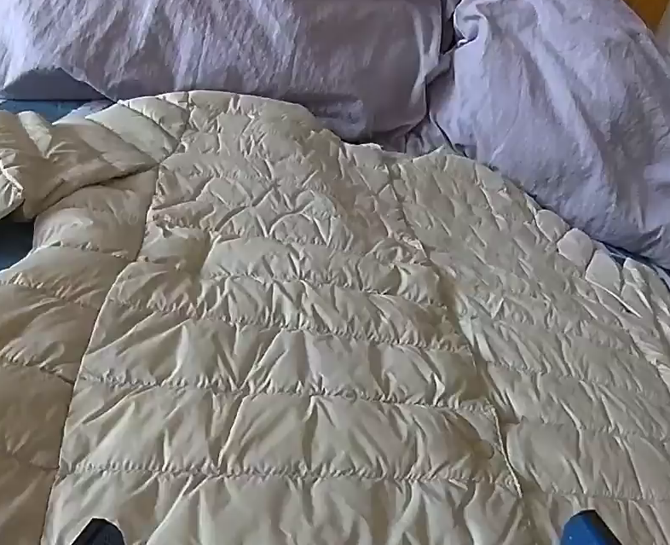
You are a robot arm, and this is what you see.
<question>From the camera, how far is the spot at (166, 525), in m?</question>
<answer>0.170 m</answer>
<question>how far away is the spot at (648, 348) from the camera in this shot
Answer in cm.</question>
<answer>42.5 cm</answer>
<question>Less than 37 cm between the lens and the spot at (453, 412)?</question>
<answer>Yes</answer>
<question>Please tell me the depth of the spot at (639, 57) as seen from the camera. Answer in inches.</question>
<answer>21.6 in</answer>
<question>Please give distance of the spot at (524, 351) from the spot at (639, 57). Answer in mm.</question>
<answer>466 mm</answer>
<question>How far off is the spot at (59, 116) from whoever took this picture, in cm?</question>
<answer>48.8 cm</answer>
